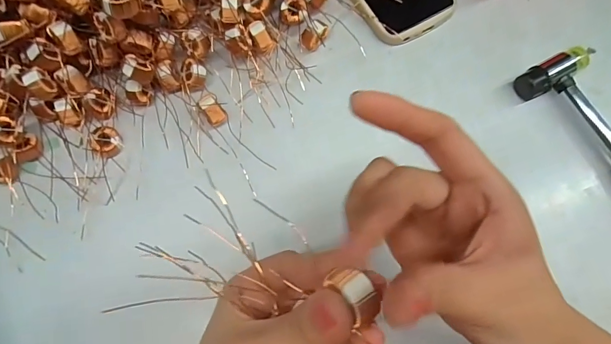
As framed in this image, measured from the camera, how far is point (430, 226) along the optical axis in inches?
7.24

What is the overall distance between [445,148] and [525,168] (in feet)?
0.634

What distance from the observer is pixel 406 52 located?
0.352 m

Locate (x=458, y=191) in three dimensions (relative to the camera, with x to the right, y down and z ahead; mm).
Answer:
(68, 9, 170)

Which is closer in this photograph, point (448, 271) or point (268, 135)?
point (448, 271)

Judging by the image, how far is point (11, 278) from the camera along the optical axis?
0.976 ft

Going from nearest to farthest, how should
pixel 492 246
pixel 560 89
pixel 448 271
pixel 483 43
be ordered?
pixel 448 271, pixel 492 246, pixel 560 89, pixel 483 43

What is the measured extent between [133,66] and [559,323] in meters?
0.320

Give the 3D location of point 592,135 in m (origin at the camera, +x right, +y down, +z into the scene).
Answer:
(0.238, -0.030, 0.316)

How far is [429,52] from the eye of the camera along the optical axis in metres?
0.355

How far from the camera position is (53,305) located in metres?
0.295

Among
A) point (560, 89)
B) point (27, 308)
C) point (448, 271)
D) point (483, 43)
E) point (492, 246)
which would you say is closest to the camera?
point (448, 271)

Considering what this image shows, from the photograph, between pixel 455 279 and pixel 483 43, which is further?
pixel 483 43

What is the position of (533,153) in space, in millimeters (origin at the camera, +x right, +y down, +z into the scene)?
(190, -16, 317)

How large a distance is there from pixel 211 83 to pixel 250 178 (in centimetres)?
9.4

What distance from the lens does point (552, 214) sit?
30.8 cm

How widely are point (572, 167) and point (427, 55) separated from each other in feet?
0.508

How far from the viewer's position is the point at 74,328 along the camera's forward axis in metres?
0.293

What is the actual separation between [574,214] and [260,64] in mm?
289

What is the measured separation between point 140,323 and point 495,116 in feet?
1.126

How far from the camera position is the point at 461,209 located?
0.556 ft

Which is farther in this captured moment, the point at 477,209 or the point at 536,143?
the point at 536,143

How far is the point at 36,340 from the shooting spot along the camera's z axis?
0.943ft
